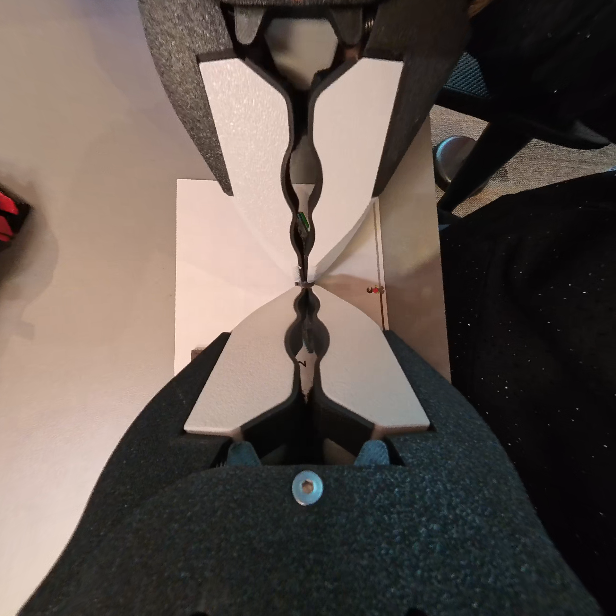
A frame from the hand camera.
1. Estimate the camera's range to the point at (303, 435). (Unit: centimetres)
approximately 14.6 centimetres
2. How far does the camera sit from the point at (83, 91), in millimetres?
approximately 158 millimetres
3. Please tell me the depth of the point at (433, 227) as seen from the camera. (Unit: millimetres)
approximately 175 millimetres
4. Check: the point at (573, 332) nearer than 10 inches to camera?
yes
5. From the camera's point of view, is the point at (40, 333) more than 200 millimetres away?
no
